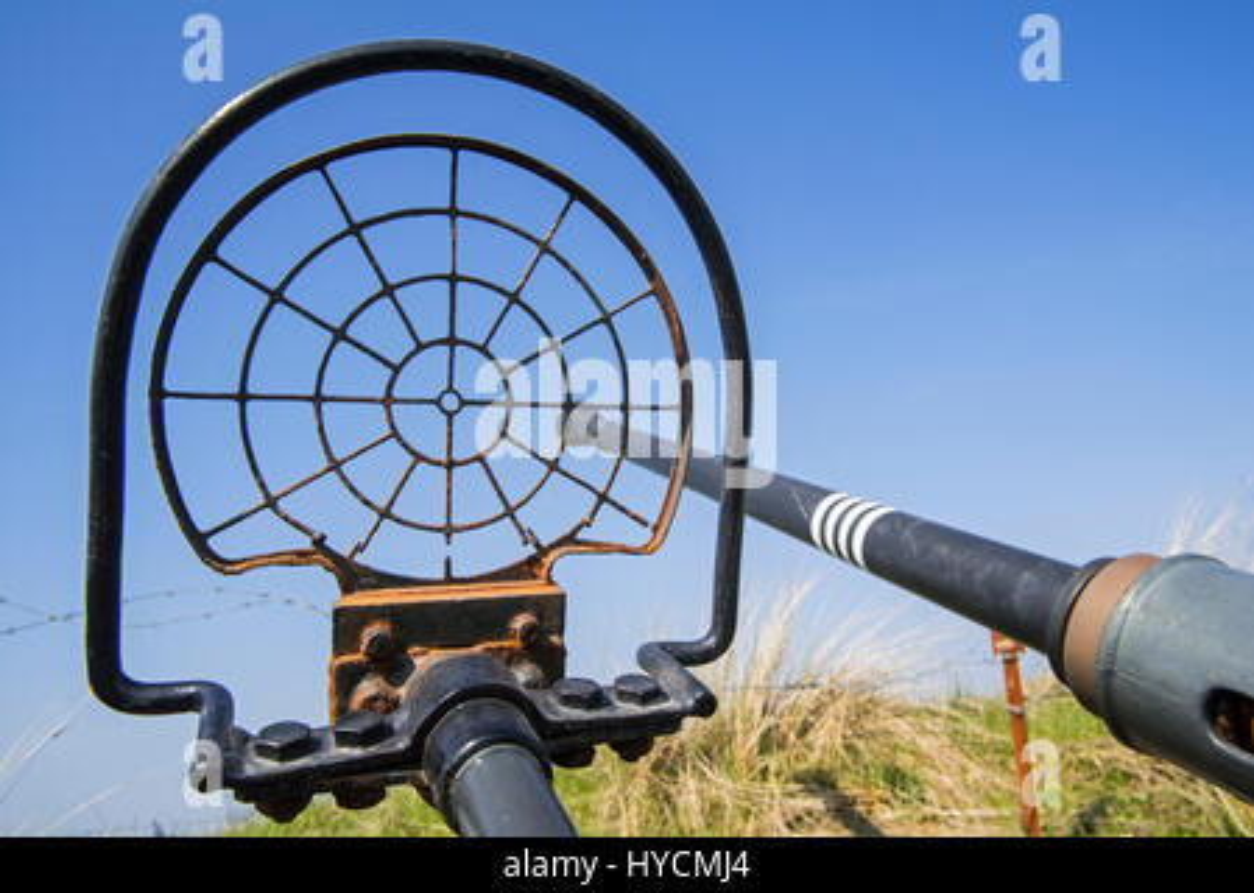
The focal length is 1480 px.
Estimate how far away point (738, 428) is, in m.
1.55
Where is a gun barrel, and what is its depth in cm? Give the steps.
Location: (892, 545)
Edge pixels: (590, 428), (1065, 612)
Apparent size = √((1065 - 590)² + (612 - 428)²) = 509 px
Actual size ≈ 65.0 cm
Distance from the camera = focal length · actual size / apparent size = 1480 · 65.0 / 509 = 189.0 cm
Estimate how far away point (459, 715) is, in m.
1.39
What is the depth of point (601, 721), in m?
1.46
